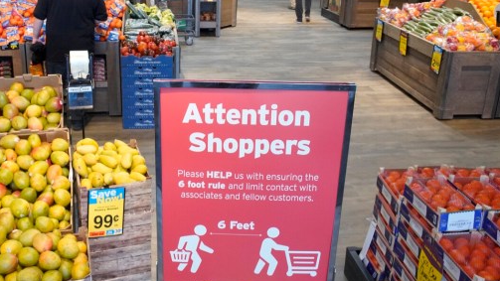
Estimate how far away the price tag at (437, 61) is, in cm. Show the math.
Endpoints: (438, 46), (434, 72)
Real size: about 29.4 cm
Size in pixels = sqrt((438 - 434)^2 + (72 - 46)^2) = 26 px
Focal length: about 520 px
Distance from the camera = focal length * real size / size in pixels = 520 * 29.4 / 26 = 588.0 cm
